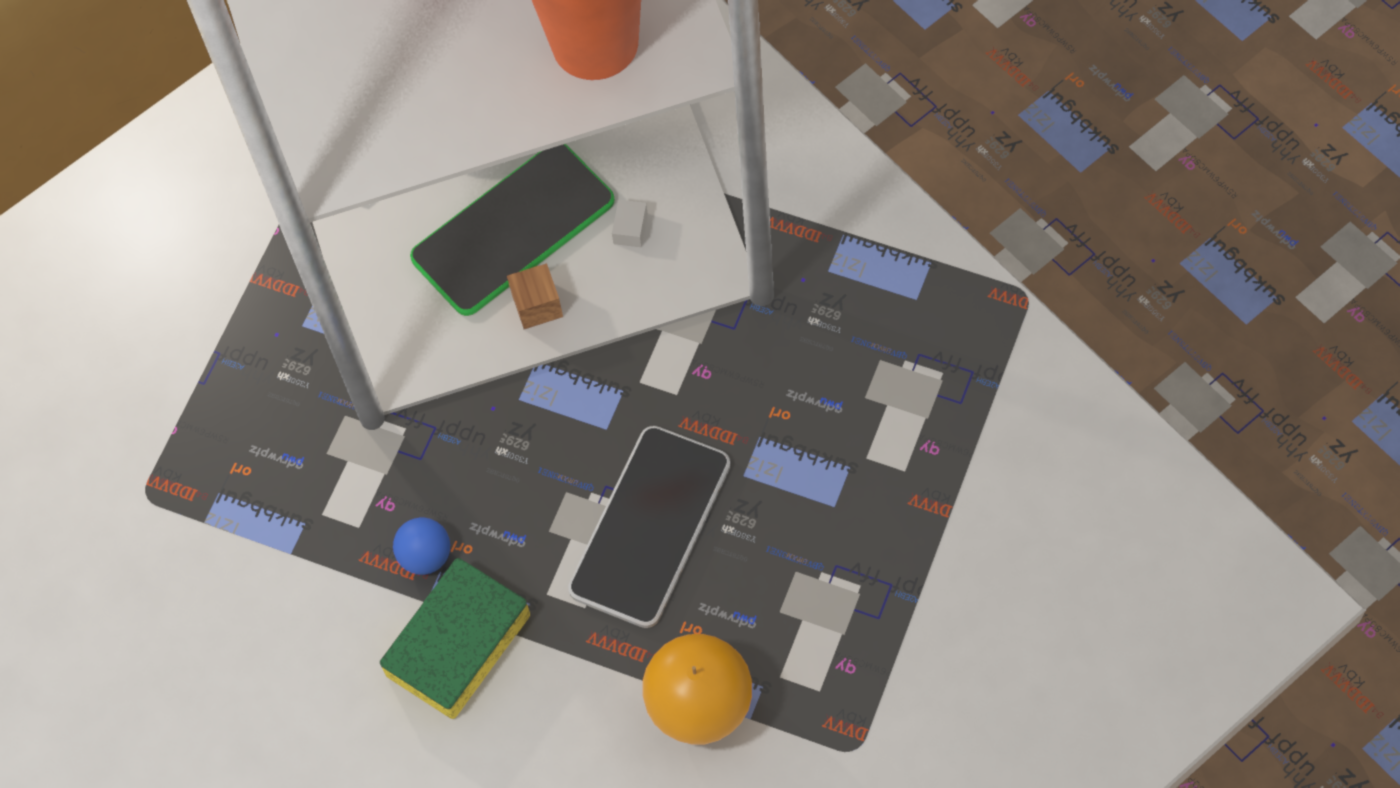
[INFO] object length the phone located at x=511, y=228: 0.15 metres
[INFO] the ball width: 0.04 metres
[INFO] the ball located at x=421, y=546–the phone located at x=511, y=228 distance: 0.27 metres
